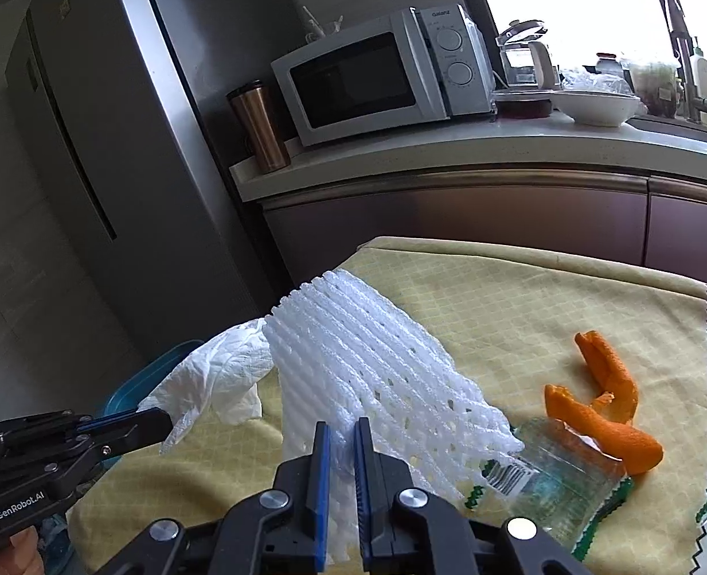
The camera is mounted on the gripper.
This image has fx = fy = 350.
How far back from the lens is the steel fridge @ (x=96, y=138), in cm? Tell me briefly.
The steel fridge @ (x=96, y=138) sits 67.8 centimetres from the camera.

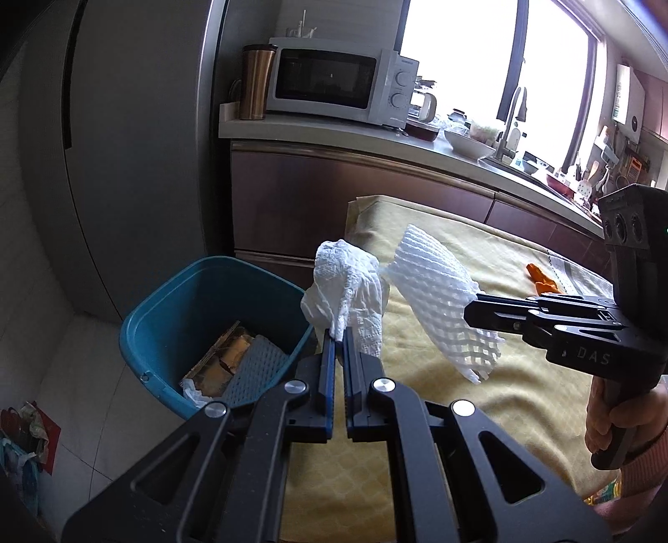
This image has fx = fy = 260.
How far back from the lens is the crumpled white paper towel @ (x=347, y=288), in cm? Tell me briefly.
The crumpled white paper towel @ (x=347, y=288) sits 13.2 centimetres from the camera.

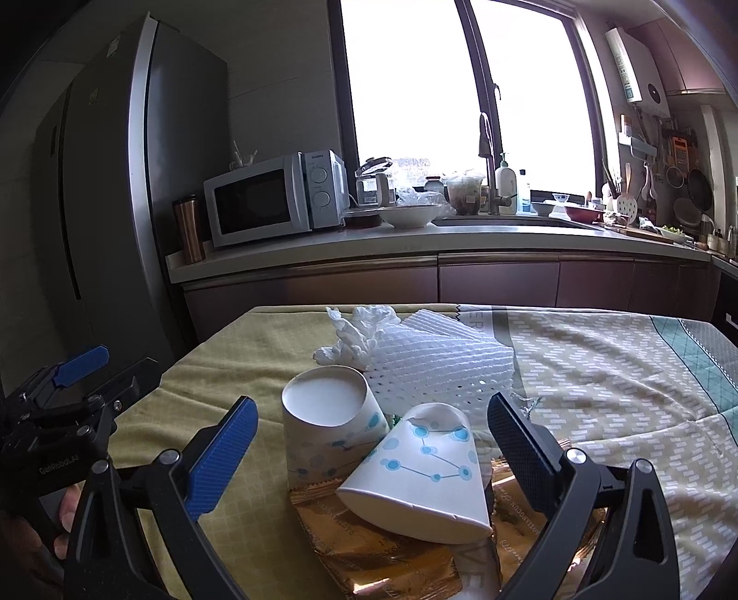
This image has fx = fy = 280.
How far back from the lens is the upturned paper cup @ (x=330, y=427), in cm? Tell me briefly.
The upturned paper cup @ (x=330, y=427) sits 14.1 centimetres from the camera.

